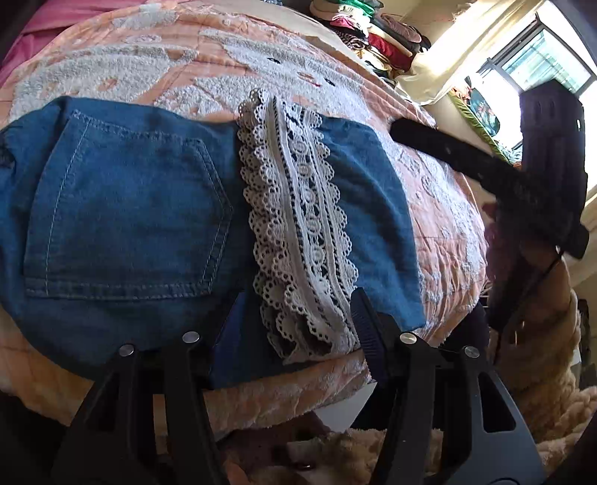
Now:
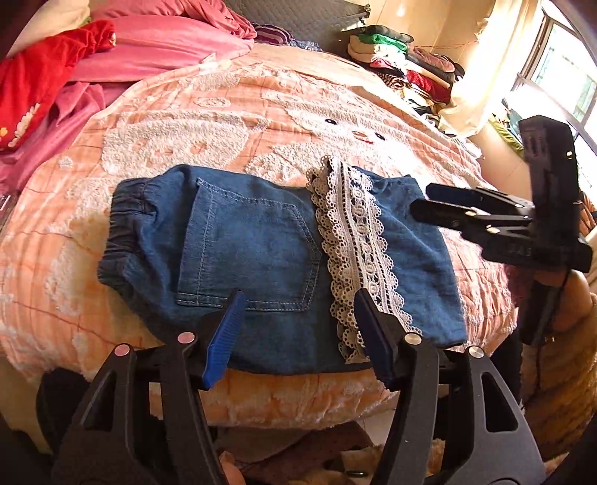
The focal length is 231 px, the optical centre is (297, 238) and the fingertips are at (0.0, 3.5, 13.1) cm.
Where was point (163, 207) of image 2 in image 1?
[26, 155]
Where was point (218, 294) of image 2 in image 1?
[72, 278]
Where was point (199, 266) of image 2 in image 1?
[48, 234]
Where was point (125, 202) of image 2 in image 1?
out of view
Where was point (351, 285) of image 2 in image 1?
[285, 250]
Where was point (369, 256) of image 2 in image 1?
[312, 208]
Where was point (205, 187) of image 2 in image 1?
[79, 120]
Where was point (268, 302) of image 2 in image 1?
[146, 286]
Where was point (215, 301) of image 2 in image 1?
[68, 289]
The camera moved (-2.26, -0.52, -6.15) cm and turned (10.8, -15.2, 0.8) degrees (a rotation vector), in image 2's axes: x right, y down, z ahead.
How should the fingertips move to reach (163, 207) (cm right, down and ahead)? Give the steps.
In image 1: (26, 155)
Lens distortion: too large to triangulate
Estimated depth: about 14.2 cm
Right of the camera: about -9.4 cm
Down from the camera: about -2.2 cm
Offset = (right, down, depth) - fingertips = (-9.4, -2.2, 14.2) - (0.0, 3.5, 13.1) = (-9.4, -5.7, 1.1) cm
Between the fingers? no
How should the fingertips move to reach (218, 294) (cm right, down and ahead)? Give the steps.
In image 1: (72, 278)
Lens distortion: too large to triangulate
Estimated depth: about 13.7 cm
Right of the camera: about -5.0 cm
Down from the camera: about 3.6 cm
Offset = (right, down, depth) - fingertips = (-5.0, 3.6, 13.7) - (0.0, 3.5, 13.1) = (-5.0, 0.1, 0.6) cm
Between the fingers? maybe
